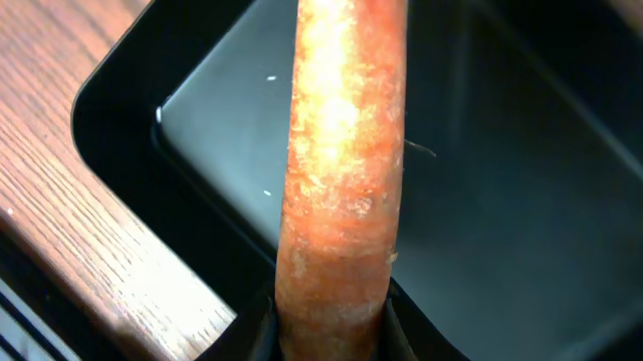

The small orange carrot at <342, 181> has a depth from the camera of 6.9 cm.
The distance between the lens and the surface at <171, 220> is 15.2 cm.
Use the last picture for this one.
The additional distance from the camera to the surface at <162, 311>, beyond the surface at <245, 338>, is 12.7 cm.
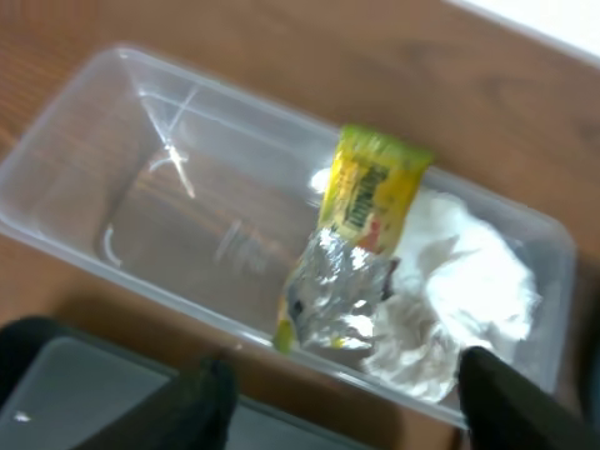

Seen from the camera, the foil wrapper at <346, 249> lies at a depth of 24.1 cm.
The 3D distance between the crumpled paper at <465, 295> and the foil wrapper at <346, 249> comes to 8.7 cm.
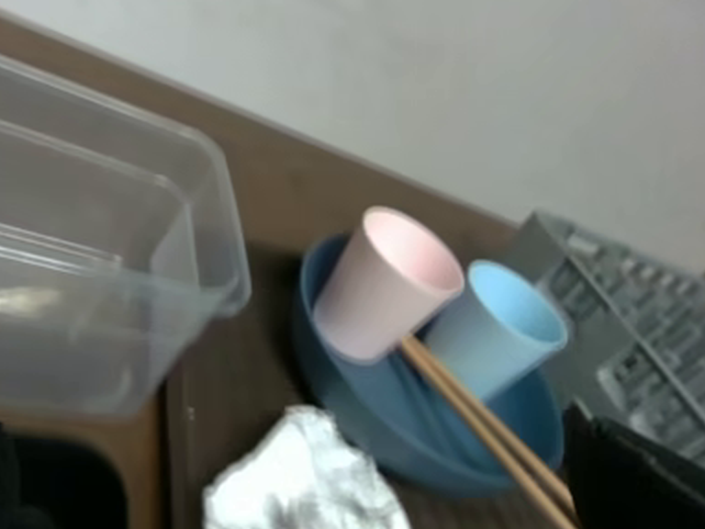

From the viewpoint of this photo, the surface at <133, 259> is 34.0 cm away.
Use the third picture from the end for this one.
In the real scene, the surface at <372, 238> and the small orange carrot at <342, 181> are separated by 1.5 cm, point to point.
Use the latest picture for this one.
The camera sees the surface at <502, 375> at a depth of 40.8 cm.
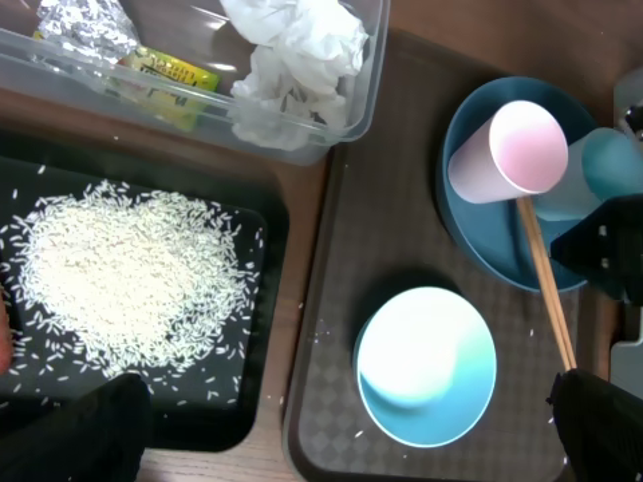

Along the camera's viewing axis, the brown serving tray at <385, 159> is 39.6 cm out.
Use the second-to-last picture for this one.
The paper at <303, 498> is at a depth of 28.0 cm.
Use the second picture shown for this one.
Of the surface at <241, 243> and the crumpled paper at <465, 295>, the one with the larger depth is the surface at <241, 243>.
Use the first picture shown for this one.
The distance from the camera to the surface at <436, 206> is 16.7 cm.
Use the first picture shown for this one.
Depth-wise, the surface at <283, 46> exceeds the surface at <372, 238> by 9.1 cm.
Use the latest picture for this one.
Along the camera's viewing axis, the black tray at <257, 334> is 34.2 cm out.
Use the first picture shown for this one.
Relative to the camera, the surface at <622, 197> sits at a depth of 15.8 cm.
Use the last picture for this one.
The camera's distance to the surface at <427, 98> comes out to 42.0 cm.
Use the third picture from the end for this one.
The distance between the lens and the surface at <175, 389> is 7.4 cm.
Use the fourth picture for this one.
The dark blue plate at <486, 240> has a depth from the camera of 40.8 cm.
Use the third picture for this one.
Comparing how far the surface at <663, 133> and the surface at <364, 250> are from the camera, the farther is the surface at <663, 133>.
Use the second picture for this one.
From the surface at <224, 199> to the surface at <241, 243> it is 4.0 cm.
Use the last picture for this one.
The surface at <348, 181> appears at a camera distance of 38.4 cm.
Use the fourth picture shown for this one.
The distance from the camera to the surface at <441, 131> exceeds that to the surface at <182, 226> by 7.7 cm.
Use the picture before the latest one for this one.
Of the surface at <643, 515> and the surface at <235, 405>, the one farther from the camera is the surface at <235, 405>.
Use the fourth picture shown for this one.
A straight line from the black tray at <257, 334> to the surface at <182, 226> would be 10.1 cm long.
